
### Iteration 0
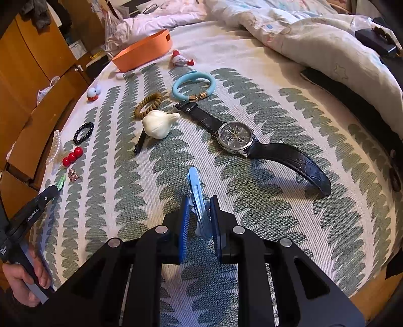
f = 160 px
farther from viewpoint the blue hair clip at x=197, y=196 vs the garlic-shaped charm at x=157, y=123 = garlic-shaped charm
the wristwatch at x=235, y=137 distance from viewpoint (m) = 0.157
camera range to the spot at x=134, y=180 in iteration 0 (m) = 0.170
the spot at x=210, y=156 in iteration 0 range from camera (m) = 0.159

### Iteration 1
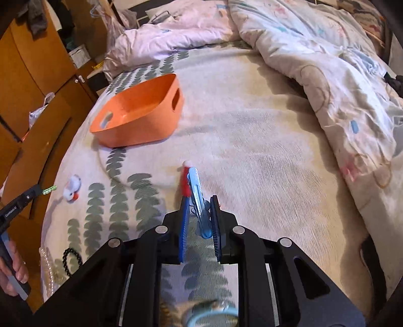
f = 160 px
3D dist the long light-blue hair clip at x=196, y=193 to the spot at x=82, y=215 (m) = 0.259
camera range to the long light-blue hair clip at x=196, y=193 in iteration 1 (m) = 0.119
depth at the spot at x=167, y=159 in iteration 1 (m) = 0.239
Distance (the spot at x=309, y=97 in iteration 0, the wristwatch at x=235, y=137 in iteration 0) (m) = 0.146
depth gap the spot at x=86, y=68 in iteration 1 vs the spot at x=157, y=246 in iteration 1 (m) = 0.982
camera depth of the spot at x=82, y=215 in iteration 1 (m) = 0.226
